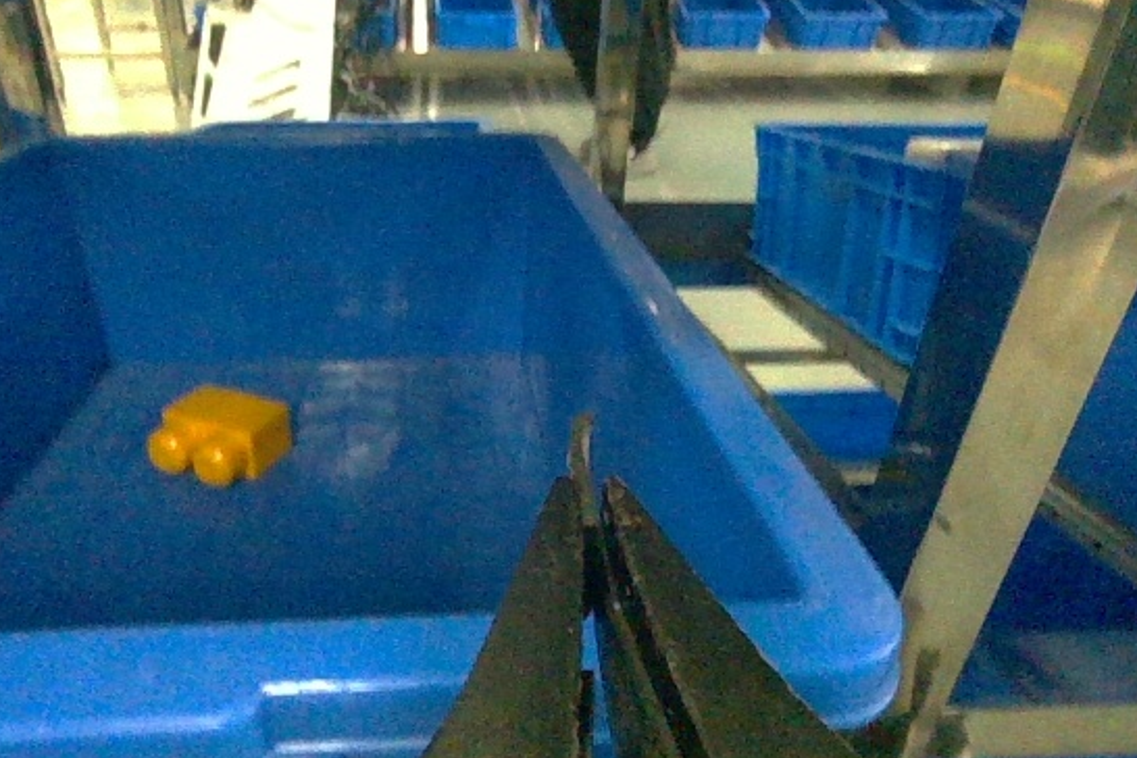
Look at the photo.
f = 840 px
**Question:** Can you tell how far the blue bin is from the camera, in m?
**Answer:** Around 0.134 m.

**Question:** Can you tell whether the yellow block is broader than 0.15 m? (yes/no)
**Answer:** no

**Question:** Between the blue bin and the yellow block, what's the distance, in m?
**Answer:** approx 0.380 m

